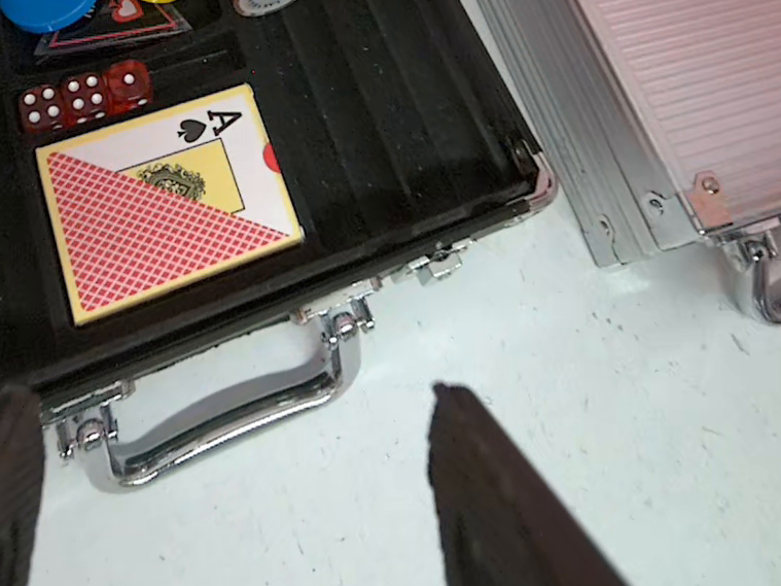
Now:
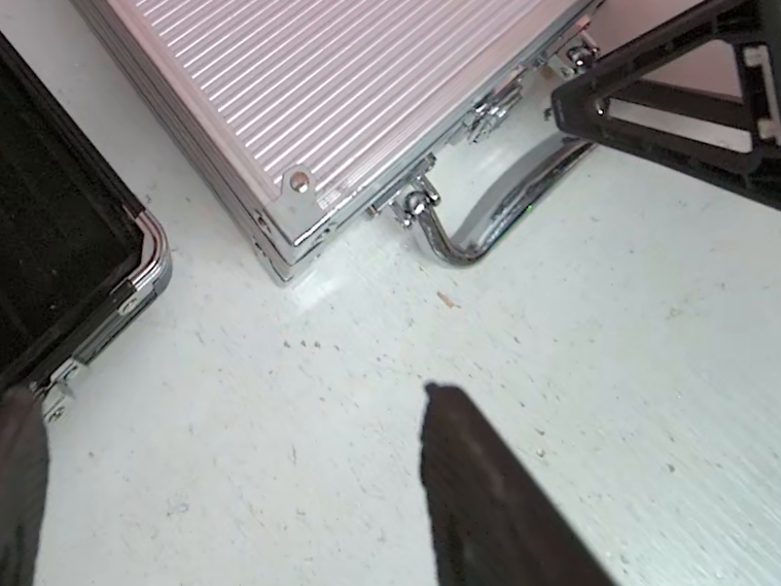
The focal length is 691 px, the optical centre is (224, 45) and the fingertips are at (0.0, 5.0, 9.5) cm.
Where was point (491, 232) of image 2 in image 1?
out of view
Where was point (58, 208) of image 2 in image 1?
[434, 119]
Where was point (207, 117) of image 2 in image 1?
[637, 101]
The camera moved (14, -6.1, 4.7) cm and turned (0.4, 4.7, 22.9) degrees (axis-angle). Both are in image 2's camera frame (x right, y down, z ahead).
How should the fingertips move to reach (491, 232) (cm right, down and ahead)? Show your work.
In image 1: out of view, so can't triangulate
Depth: about 27.8 cm
Right of the camera: about 10.7 cm
Down from the camera: about 7.0 cm
Offset = (right, down, depth) - fingertips = (10.7, 7.0, 27.8) - (0.0, 5.0, 9.5) = (10.7, 2.0, 18.3) cm
Between the fingers? no
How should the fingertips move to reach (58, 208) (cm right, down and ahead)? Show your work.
In image 1: (434, 119)
Lens distortion: small
Without the rotation = (434, 119) rotated by (-0.4, -4.7, -22.9) degrees = (388, 47)
Parallax in x = 388 - 58 = 330 px
Pixels from centre = 388 - 224 = 164 px
Depth = (focal length * move right - pixels from centre * move ahead) / parallax = (691 * 14 - 164 * 4.7) / 330 = (9674 - 770.8) / 330 = 8903.2 / 330 = 27.0 cm
Right of the camera: about -6.5 cm
Down from the camera: about 6.0 cm
Offset = (right, down, depth) - fingertips = (-6.5, 6.0, 27.0) - (0.0, 5.0, 9.5) = (-6.5, 1.0, 17.5) cm
Between the fingers? no
